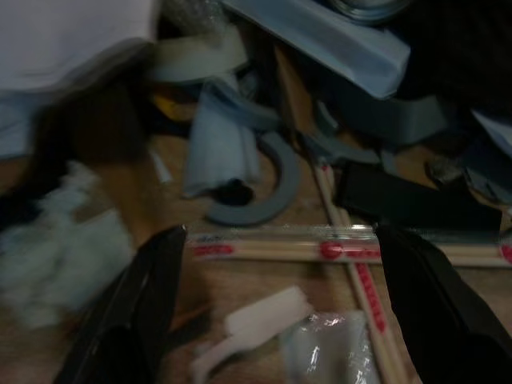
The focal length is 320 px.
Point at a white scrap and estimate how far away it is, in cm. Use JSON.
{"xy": [256, 316], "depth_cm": 13.4}
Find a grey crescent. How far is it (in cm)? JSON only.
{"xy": [288, 178], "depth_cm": 16.4}
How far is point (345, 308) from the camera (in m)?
0.136
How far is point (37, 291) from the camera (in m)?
0.132
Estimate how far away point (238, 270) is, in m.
0.146
